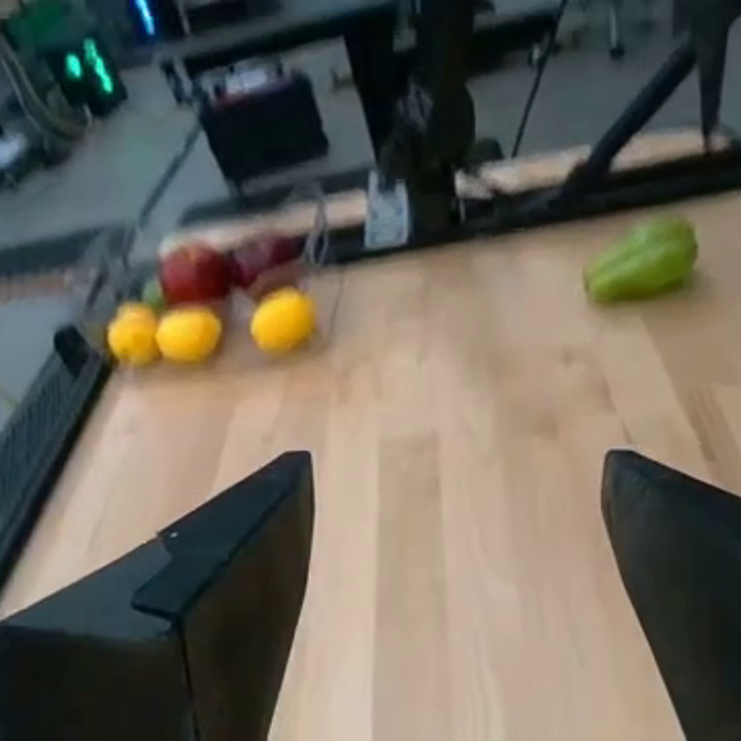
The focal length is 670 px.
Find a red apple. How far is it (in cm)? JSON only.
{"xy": [194, 266], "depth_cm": 67.9}
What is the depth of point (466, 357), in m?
0.607
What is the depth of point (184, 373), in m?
0.683
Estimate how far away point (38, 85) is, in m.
4.353
